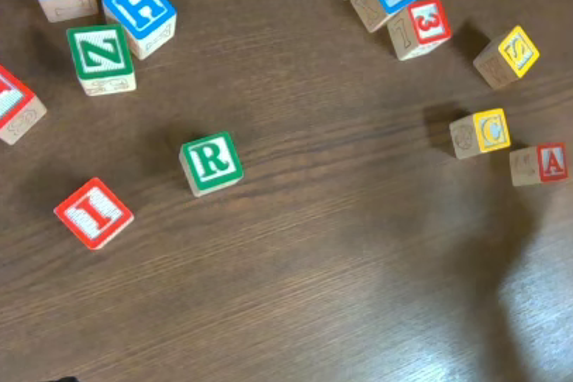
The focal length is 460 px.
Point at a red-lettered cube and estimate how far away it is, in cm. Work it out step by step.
Pixel: (95, 214)
Edge pixels: (74, 193), (114, 236)
Apparent size = √((114 - 74)² + (236 - 193)²) = 59 px
Actual size ≈ 3.2 cm
Distance from the camera = focal length × actual size / apparent size = 460 × 3.2 / 59 = 24.9 cm
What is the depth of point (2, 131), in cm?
24.4
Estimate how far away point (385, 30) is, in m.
0.352
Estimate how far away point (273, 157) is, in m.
0.322
